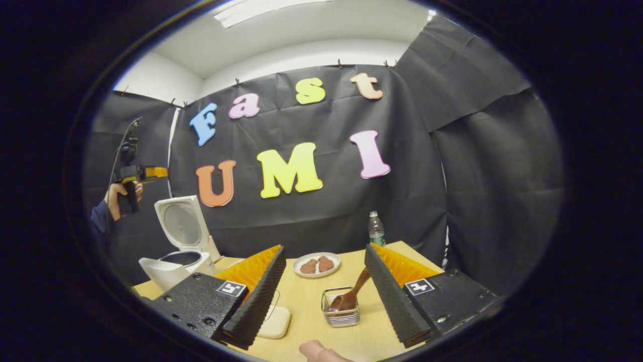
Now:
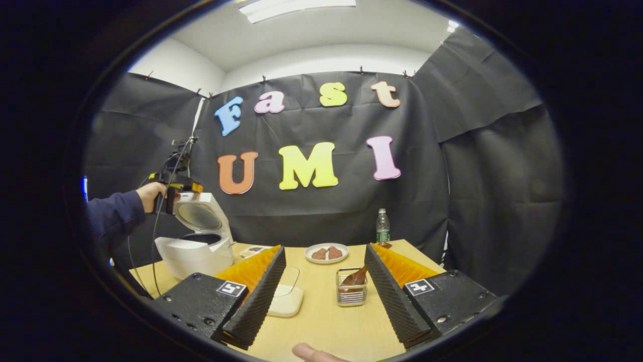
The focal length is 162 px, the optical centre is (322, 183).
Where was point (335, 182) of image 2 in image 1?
[320, 185]
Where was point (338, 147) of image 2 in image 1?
[319, 147]
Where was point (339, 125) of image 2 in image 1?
[318, 123]
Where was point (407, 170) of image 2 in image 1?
[397, 165]
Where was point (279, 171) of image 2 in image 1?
[259, 178]
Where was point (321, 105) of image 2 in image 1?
[298, 104]
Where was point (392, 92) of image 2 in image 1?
[373, 84]
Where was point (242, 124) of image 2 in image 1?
[218, 132]
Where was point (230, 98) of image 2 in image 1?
[204, 106]
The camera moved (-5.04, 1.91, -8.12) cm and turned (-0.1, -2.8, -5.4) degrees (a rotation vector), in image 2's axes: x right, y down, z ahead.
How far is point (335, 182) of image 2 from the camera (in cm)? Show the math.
In image 1: (320, 185)
Lens distortion: small
Corrected for the turn = (320, 185) rotated by (0.1, 2.8, 5.4) degrees = (328, 185)
Disparity in x = 328 - 335 = -7 px, too small to triangulate
Depth ≈ 94.7 cm
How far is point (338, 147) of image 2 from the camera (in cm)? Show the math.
In image 1: (319, 147)
Lens distortion: small
Corrected for the turn = (319, 147) rotated by (0.1, 2.8, 5.4) degrees = (330, 147)
Disparity in x = 330 - 338 = -8 px, too small to triangulate
Depth ≈ 97.4 cm
